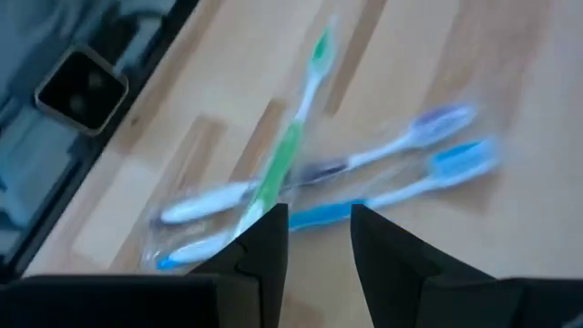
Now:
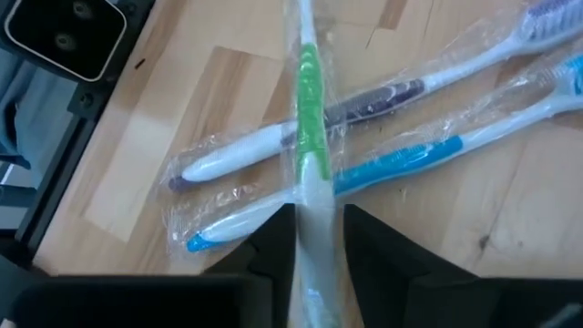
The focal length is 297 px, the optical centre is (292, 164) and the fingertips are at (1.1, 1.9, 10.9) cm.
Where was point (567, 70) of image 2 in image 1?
[436, 162]
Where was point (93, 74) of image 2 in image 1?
[95, 126]
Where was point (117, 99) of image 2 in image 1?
[113, 147]
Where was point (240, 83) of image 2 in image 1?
[216, 145]
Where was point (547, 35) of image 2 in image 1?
[428, 137]
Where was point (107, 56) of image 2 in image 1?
[108, 115]
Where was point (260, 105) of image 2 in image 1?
[230, 165]
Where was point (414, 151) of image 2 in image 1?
[332, 207]
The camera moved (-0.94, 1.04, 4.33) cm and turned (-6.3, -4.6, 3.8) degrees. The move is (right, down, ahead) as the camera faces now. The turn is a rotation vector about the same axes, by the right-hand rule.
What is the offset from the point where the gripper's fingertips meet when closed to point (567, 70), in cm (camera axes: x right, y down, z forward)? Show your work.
In image 1: (436, 162)
Lens distortion: small
Corrected for the turn = (436, 162) rotated by (6.3, 4.6, -3.8) degrees = (467, 117)
Shift in x = 467 − 567 = -100 px
Pixels from centre = 467 − 292 = 175 px
Depth = (focal length × move right − pixels from centre × move ahead) / shift = (297 × (-0.94) − 175 × 4.33) / (-100) = (-279.18 − 757.75) / (-100) = -1036.93 / (-100) = 10.4 cm
Right of the camera = (x − centre x) × depth / focal length = (567 − 292) × 10.4 / 297 = 9.6 cm
Down from the camera = (y − centre y) × depth / focal length = (70 − 164) × 10.4 / 297 = -3.3 cm
From the fingertips = (right, down, depth) − fingertips = (9.6, -3.3, 10.4) − (1.1, 1.9, 10.9) = (8.5, -5.2, -0.5) cm
Between the fingers? no
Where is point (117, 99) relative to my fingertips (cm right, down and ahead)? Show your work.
In image 1: (113, 147)
Lens distortion: small
Corrected for the turn = (113, 147) rotated by (6.3, 4.6, -3.8) degrees = (141, 126)
Shift in y = 126 − 99 = 27 px
Pixels from centre = 126 − 164 = -38 px
Depth = (focal length × move down − pixels from centre × move ahead) / shift = (297 × 1.04 − (-38) × 4.33) / 27 = (308.88 − (-164.54)) / 27 = 473.42 / 27 = 17.5 cm
Right of the camera = (x − centre x) × depth / focal length = (117 − 292) × 17.5 / 297 = -10.3 cm
Down from the camera = (y − centre y) × depth / focal length = (99 − 164) × 17.5 / 297 = -3.8 cm
From the fingertips = (right, down, depth) − fingertips = (-10.3, -3.8, 17.5) − (1.1, 1.9, 10.9) = (-11.4, -5.7, 6.6) cm
Between the fingers? no
